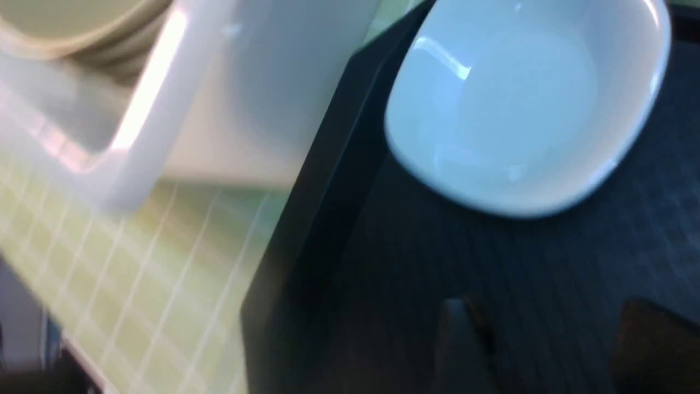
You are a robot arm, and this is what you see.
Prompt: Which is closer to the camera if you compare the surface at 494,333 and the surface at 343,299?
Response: surface at 494,333

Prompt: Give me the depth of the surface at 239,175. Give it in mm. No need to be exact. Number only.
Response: 311

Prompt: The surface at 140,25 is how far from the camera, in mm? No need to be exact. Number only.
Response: 270

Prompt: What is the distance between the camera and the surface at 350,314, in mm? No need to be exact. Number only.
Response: 309

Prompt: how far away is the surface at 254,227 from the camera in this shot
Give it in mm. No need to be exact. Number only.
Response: 370

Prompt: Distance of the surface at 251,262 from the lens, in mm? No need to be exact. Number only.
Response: 364

